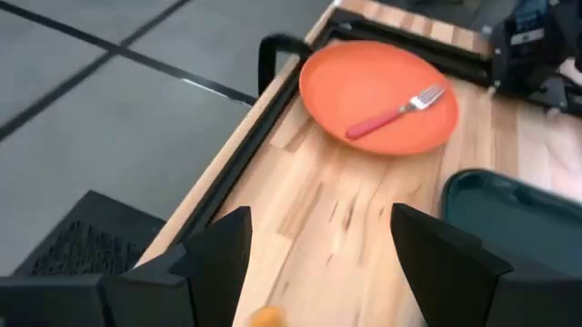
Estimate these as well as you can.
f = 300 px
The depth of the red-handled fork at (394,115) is 470mm.
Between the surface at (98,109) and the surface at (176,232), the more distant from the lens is the surface at (98,109).
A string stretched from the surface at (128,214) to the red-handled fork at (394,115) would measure 581mm.
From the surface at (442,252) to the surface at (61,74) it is 2345mm.
